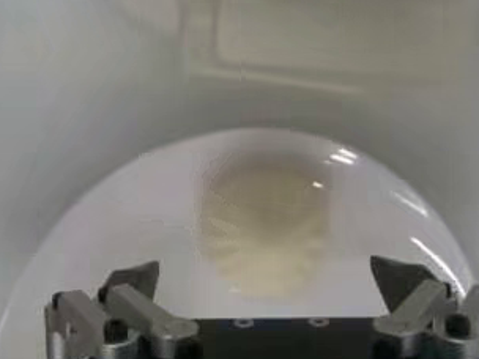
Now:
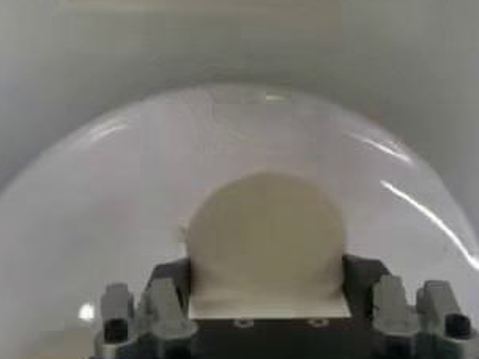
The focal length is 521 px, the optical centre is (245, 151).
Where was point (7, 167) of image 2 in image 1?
[80, 181]
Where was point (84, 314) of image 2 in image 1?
hidden
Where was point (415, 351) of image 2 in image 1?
on the gripper
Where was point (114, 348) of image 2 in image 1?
on the gripper
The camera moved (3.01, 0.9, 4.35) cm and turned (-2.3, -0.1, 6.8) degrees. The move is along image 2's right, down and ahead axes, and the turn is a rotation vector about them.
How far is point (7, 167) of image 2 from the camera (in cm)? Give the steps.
Same point in image 1: (80, 181)
Lens distortion: small
With the camera's turn undone = (80, 181) rotated by (2.3, 0.1, -6.8) degrees = (85, 179)
Shift in x = 85 − 7 = 78 px
Pixels from centre = 85 − 245 = -160 px
Depth = (focal length × move right − pixels from centre × move ahead) / shift = (521 × 3.01 − (-160) × 4.35) / 78 = (1568.21 − (-696)) / 78 = 2264.21 / 78 = 29.0 cm
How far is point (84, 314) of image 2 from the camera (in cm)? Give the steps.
Same point in image 1: hidden, so can't triangulate
Depth ≈ 28.4 cm
